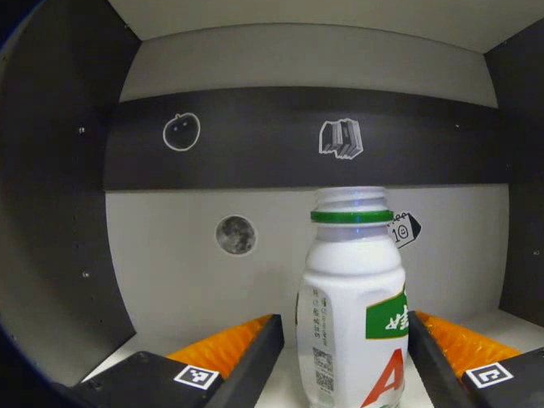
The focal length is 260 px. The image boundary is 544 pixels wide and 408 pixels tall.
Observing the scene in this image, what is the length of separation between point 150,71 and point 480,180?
0.444 meters

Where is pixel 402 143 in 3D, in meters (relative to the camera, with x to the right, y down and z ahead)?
(0.136, -0.074, 0.242)

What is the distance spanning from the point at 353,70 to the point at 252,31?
0.140m

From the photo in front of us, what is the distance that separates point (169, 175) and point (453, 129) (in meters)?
0.327

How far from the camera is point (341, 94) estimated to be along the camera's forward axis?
0.246 meters

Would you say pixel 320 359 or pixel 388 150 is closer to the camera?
pixel 320 359

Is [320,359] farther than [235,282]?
No

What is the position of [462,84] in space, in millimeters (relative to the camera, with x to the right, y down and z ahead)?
(234, -180, 233)

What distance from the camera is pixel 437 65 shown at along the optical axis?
236 millimetres

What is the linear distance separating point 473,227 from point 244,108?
0.308 metres

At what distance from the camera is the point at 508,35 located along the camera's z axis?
15.8cm

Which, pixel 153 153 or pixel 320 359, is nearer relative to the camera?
pixel 320 359

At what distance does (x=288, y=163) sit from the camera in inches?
9.97

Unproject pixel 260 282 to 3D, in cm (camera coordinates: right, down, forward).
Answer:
(-1.6, 9.2, 26.2)

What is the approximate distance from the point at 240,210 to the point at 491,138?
32.1cm

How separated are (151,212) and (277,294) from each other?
168mm

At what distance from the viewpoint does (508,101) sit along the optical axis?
20.4 cm

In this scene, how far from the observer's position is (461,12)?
0.525ft

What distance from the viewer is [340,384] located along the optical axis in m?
0.098

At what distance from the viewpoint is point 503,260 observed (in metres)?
0.235

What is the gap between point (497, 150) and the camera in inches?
8.99
